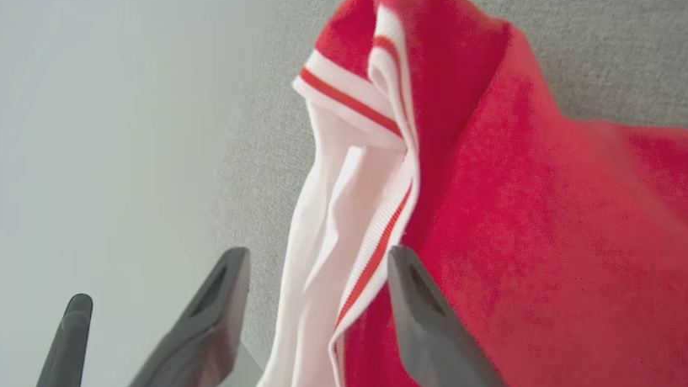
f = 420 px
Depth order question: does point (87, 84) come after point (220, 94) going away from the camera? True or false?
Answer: False.
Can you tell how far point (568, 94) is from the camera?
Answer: 143mm.
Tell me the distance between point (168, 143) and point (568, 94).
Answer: 616mm.
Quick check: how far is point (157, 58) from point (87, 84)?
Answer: 109mm.
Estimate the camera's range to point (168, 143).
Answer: 648mm.
